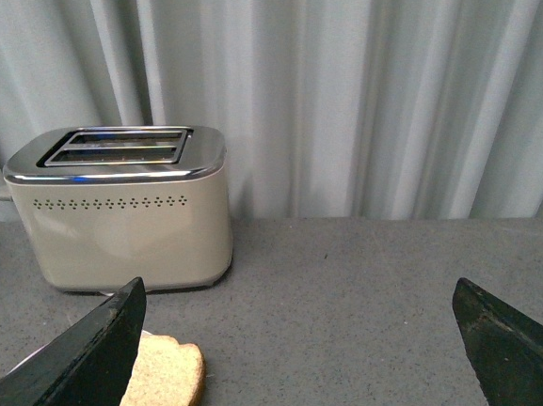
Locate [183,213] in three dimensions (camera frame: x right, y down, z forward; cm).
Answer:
(-9.9, 1.2, 42.3)

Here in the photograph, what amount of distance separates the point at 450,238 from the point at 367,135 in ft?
0.69

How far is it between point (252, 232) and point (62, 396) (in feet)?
1.81

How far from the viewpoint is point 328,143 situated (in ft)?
1.98

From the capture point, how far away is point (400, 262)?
548mm

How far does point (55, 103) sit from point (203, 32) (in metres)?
0.24

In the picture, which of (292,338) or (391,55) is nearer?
(292,338)

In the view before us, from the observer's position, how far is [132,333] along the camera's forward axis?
0.290 ft

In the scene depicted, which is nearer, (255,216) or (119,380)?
(119,380)

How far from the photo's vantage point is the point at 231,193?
26.40 inches

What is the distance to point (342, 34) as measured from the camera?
20.11 inches

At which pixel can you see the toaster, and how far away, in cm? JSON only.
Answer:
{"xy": [119, 209], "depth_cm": 41.0}

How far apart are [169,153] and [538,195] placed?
1.972 feet

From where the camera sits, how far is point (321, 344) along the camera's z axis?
42.1cm

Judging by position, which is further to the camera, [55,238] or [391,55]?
[391,55]

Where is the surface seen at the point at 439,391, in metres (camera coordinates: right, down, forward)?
(0.168, 0.188, 0.374)

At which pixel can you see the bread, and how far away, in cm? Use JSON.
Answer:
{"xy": [162, 382], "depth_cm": 34.7}

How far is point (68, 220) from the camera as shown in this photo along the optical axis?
41.5 cm

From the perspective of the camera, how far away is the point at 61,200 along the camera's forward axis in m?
0.40
